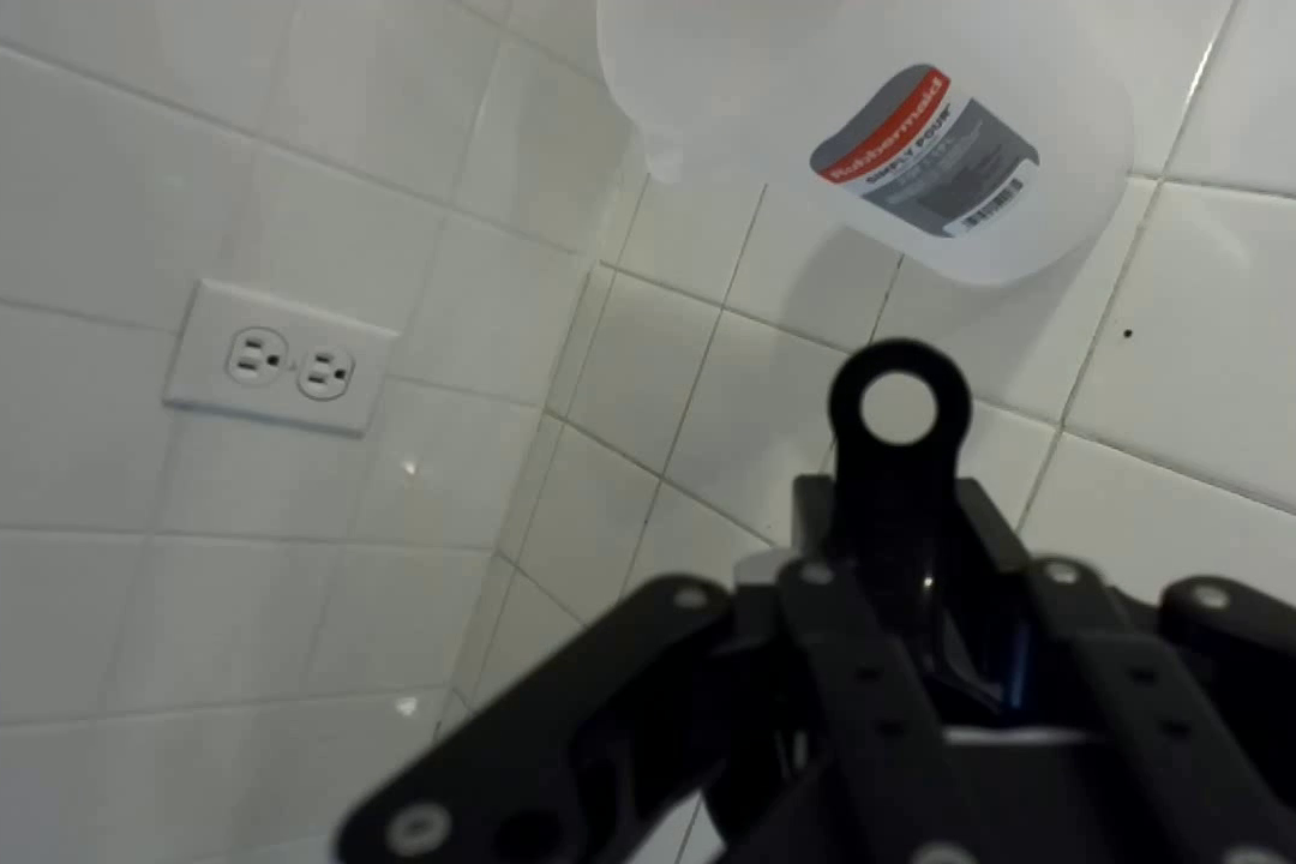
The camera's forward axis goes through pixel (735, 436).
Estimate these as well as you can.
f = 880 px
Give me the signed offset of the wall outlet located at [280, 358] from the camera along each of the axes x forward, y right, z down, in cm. (50.5, -26.0, -4.3)
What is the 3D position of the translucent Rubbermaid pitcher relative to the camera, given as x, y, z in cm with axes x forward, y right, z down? (27.9, 6.1, -10.3)
